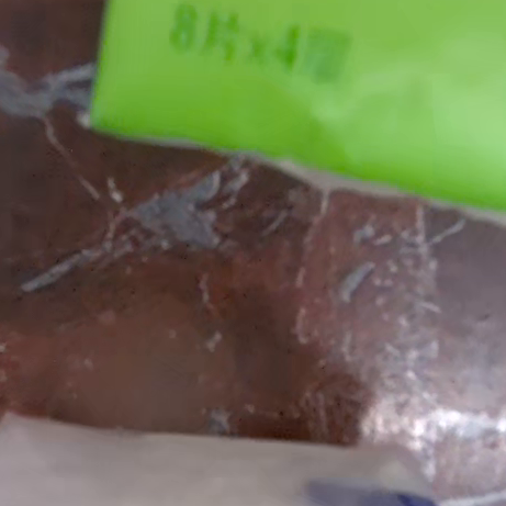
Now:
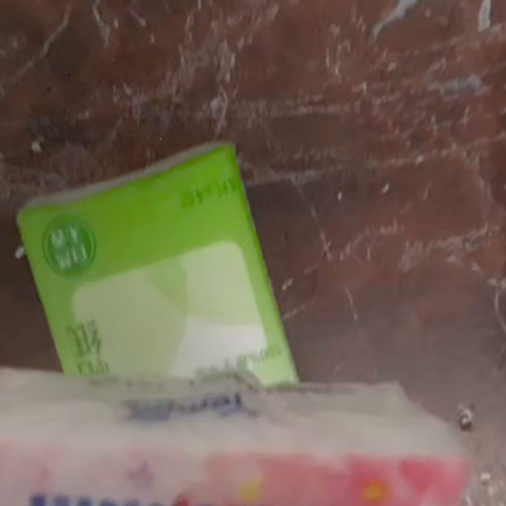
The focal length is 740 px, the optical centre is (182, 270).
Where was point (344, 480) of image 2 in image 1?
moved
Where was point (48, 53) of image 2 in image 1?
out of view
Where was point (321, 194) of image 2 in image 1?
out of view
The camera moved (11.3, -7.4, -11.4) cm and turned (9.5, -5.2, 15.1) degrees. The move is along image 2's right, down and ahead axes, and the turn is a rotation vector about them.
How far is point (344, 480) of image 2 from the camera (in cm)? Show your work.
Match in image 1: it moved, so can't triangulate
Depth by eye ≈ 6.6 cm
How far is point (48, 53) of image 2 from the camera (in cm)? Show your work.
Match in image 1: out of view, so can't triangulate
Depth by eye ≈ 18.6 cm
